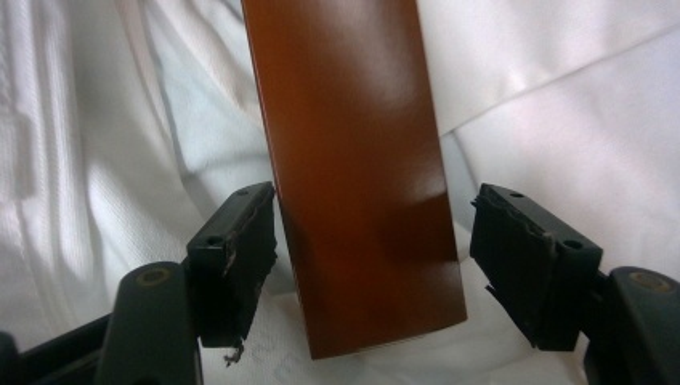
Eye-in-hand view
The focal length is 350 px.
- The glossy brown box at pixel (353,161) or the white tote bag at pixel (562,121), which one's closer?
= glossy brown box
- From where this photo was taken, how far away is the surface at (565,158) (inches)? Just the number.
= 6.4
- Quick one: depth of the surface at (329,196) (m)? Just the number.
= 0.107
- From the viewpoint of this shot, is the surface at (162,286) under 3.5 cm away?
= No
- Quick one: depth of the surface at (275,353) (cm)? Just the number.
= 12.9
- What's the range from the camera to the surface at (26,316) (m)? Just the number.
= 0.099
